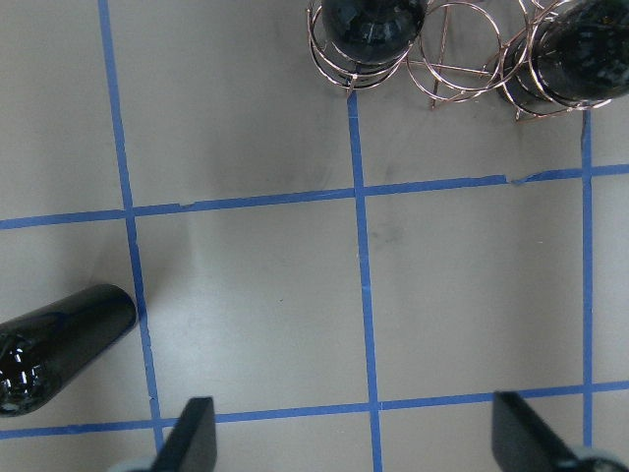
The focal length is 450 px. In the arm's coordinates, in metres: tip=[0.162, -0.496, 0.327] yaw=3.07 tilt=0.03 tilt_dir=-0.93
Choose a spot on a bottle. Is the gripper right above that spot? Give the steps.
Bottle: at (49, 343)
Where the gripper would land: (334, 268)
Gap right in the image ≈ -0.223 m
Gap up in the image ≈ -0.036 m
Image right, in the arm's axes = (cos(yaw), sin(yaw)) = (cos(3.07), sin(3.07)) = (-0.997, 0.072)
Image up, in the arm's axes = (-sin(yaw), cos(yaw)) = (-0.072, -0.997)
Move = gap right × image right + gap up × image up = -0.223 × (-0.997, 0.072) + (-0.036) × (-0.072, -0.997) = (0.225, 0.020) m
Target = tip + move = (0.162, -0.496) + (0.225, 0.020) = (0.387, -0.476) m
Length of the move = √(0.225² + 0.020²) = 0.226 m
Lined up (within 0.02 m)? 0.226 ≥ 0.02, so no
